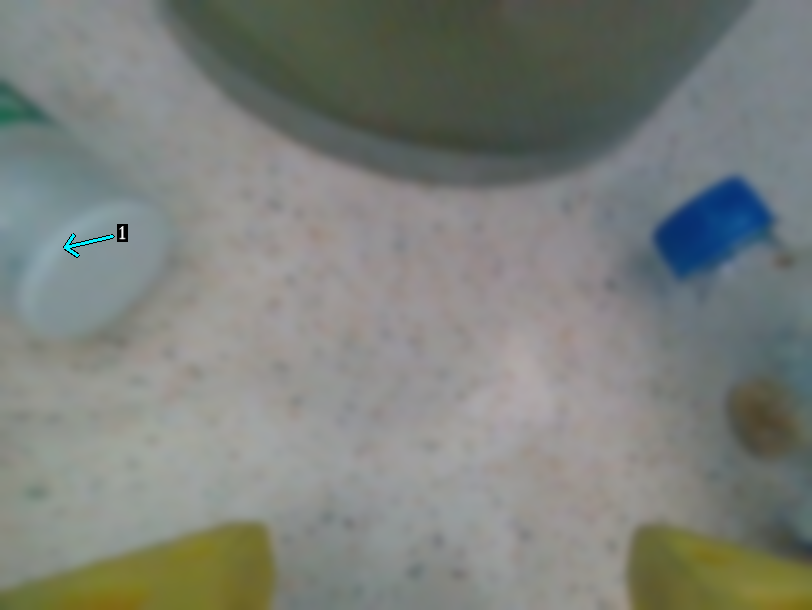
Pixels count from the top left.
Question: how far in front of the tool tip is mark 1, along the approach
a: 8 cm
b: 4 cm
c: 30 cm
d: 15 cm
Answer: b

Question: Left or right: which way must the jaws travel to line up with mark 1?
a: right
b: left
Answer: b

